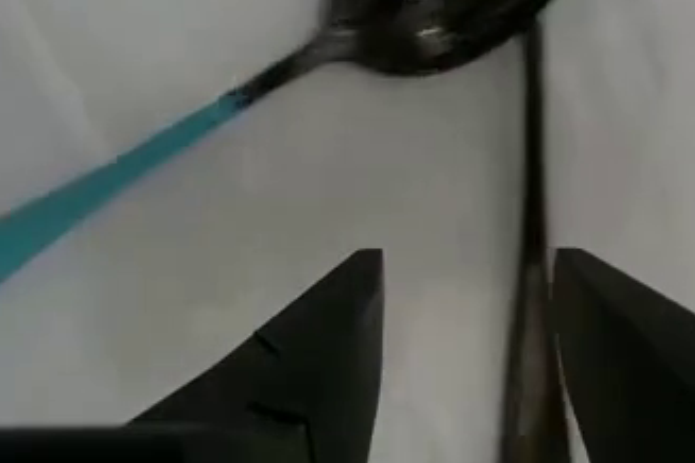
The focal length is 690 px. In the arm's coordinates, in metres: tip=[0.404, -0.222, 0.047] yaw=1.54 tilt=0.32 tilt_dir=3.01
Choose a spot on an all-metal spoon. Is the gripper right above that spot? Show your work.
All-metal spoon: at (534, 279)
Going straight down, the gripper lands at: (464, 245)
Offset right in the image ~ 0.015 m
Offset up in the image ~ -0.008 m
Image right, in the arm's axes = (cos(yaw), sin(yaw)) = (cos(1.54), sin(1.54)) = (0.031, 1.000)
Image up, in the arm's axes = (-sin(yaw), cos(yaw)) = (-1.000, 0.031)
Move = offset right * image right + offset up * image up = 0.015 * (0.031, 1.000) + (-0.008) * (-1.000, 0.031) = (0.008, 0.015) m
Target = tip + move = (0.404, -0.222) + (0.008, 0.015) = (0.412, -0.207) m
Distance to move = sqrt(0.008**2 + 0.015**2) = 0.017 m
Lined up (within 0.02 m)? 0.017 < 0.02, so yes
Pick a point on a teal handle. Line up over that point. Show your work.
Teal handle: at (58, 209)
Going straight down, the gripper lands at: (464, 245)
Offset right in the image ~ -0.086 m
Offset up in the image ~ 0.009 m
Image right, in the arm's axes = (cos(yaw), sin(yaw)) = (cos(1.54), sin(1.54)) = (0.031, 1.000)
Image up, in the arm's axes = (-sin(yaw), cos(yaw)) = (-1.000, 0.031)
Move = offset right * image right + offset up * image up = -0.086 * (0.031, 1.000) + 0.009 * (-1.000, 0.031) = (-0.012, -0.086) m
Target = tip + move = (0.404, -0.222) + (-0.012, -0.086) = (0.392, -0.308) m
Distance to move = sqrt((-0.012)**2 + (-0.086)**2) = 0.087 m
Lined up before the move (within 0.02 m)? 0.087 >= 0.02, so no
